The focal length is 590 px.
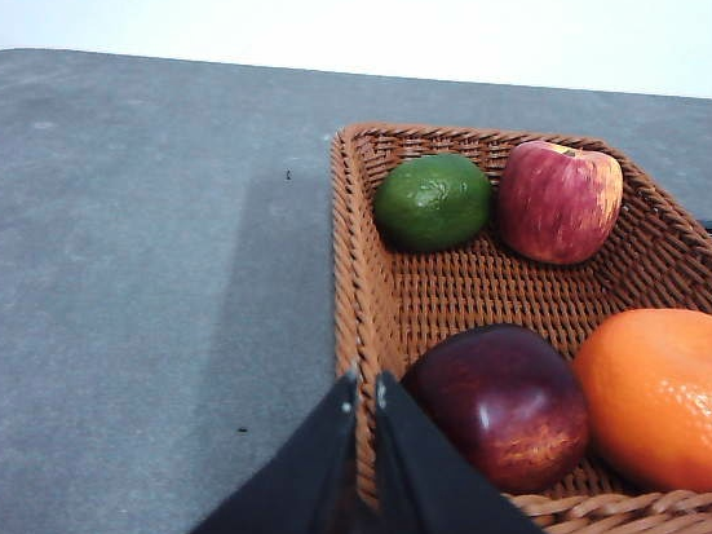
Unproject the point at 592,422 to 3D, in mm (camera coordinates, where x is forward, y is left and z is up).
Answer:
(223, -90, -59)

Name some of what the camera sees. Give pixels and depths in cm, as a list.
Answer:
- red apple [560,201]: 32.6 cm
- orange [672,396]: 20.5 cm
- dark purple fruit [499,404]: 19.3 cm

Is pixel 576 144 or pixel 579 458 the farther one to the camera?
pixel 576 144

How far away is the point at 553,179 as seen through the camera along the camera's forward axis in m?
0.326

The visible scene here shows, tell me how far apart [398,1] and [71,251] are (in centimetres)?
47.0

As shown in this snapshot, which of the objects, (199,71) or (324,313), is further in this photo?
(199,71)

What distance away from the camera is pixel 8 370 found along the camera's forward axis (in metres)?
0.278

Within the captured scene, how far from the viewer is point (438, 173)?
1.113ft

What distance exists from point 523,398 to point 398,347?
0.099 meters

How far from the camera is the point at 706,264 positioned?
29.6 cm

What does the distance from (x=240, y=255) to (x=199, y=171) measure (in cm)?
12.3

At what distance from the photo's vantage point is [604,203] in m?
0.329

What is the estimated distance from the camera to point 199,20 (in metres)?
0.662

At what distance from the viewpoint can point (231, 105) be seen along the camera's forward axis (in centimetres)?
58.7

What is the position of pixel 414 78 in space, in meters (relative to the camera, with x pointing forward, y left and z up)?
(0.711, -0.071, 0.231)

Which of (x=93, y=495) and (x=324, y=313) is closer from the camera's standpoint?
(x=93, y=495)

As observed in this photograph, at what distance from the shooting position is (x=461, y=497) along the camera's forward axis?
0.081 m

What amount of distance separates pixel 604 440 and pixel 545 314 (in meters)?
0.112
